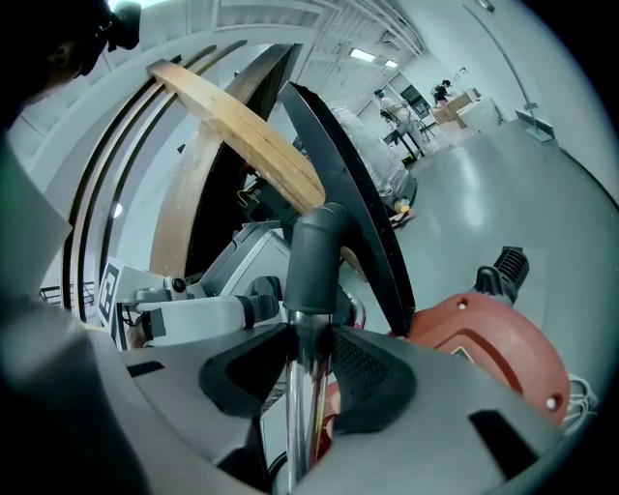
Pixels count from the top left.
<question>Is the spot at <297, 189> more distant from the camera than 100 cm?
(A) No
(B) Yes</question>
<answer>(A)</answer>
